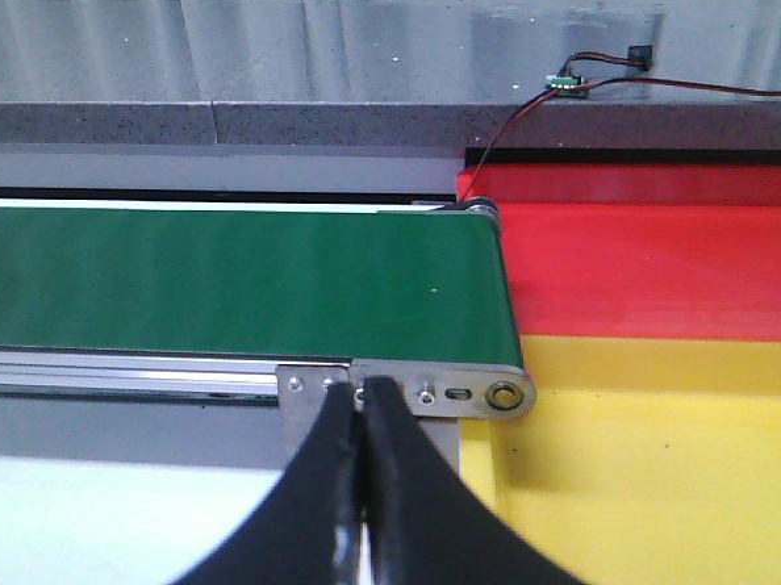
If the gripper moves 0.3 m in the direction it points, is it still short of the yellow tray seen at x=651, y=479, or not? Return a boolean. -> false
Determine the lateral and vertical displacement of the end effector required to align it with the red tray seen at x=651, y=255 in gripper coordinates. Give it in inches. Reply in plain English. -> Aligning the claw with the red tray seen at x=651, y=255 in the gripper's own frame takes 8.5 in right and 4.0 in down.
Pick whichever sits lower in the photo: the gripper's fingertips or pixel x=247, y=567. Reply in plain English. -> Pixel x=247, y=567 is lower in the photo.
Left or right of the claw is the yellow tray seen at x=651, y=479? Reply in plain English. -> In the photo, the yellow tray seen at x=651, y=479 is found to the right of the gripper.
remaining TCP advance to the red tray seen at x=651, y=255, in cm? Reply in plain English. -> The remaining forward travel before the fingers are even with the red tray seen at x=651, y=255 is 36.3 cm.
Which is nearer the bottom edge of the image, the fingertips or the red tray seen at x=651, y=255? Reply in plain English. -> The fingertips are nearer the bottom of the image than the red tray seen at x=651, y=255.
